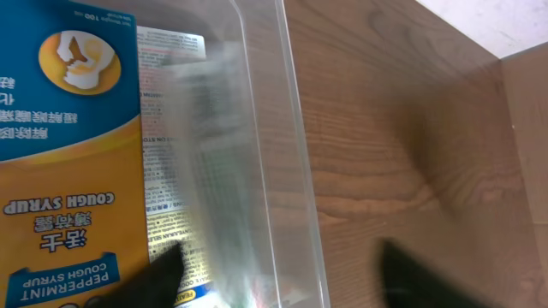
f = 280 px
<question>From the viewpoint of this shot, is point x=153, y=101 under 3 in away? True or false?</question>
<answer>False.</answer>
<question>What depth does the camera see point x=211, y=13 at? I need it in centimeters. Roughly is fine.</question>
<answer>About 23 cm from the camera.</answer>
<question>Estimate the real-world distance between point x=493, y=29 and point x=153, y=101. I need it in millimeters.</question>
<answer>About 720 mm, straight-line.</answer>
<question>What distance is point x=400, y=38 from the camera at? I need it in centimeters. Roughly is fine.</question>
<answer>Approximately 41 cm.</answer>
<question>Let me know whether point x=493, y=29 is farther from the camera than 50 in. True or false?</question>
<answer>False.</answer>
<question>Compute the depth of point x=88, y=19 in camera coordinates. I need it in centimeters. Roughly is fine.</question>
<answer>Depth: 12 cm.</answer>
